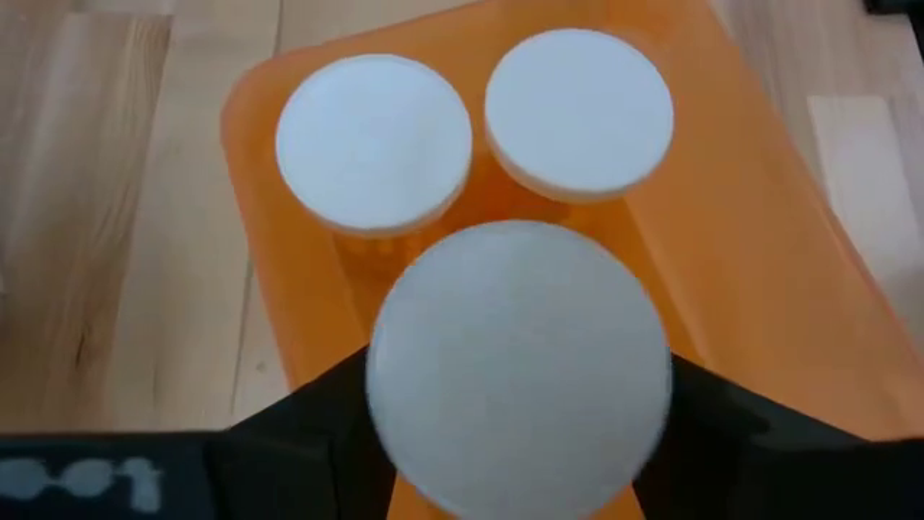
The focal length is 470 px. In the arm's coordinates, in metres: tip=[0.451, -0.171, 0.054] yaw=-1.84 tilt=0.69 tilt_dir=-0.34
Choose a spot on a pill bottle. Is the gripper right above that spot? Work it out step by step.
Pill bottle: at (516, 367)
Spot straight below the gripper: (509, 346)
Gap right in the image ~ -0.005 m
Gap up in the image ~ -0.010 m
Image right, in the arm's axes = (cos(yaw), sin(yaw)) = (cos(-1.84), sin(-1.84)) = (-0.266, -0.964)
Image up, in the arm's axes = (-sin(yaw), cos(yaw)) = (0.964, -0.266)
Move = gap right * image right + gap up * image up = -0.005 * (-0.266, -0.964) + (-0.010) * (0.964, -0.266) = (-0.008, 0.007) m
New position = tip + move = (0.451, -0.171) + (-0.008, 0.007) = (0.443, -0.164) m
Length of the move = sqrt((-0.008)**2 + 0.007**2) = 0.011 m
Lined up (within 0.02 m)? 0.011 < 0.02, so yes
